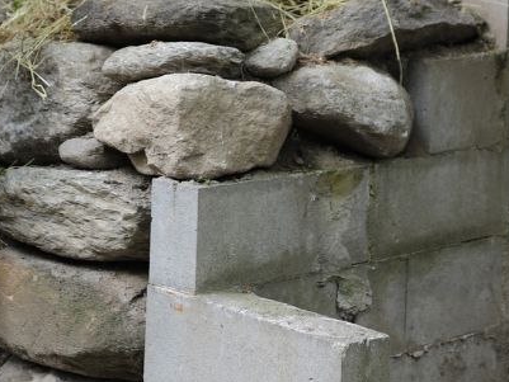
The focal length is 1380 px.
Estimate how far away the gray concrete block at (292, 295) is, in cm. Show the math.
Endpoints: (255, 293), (336, 296)
True size: about 23.6 cm
Size in the image = sqrt((336 - 255)^2 + (296 - 293)^2) = 81 px
Depth = focal length * true size / size in the image = 1380 * 23.6 / 81 = 402.1 cm
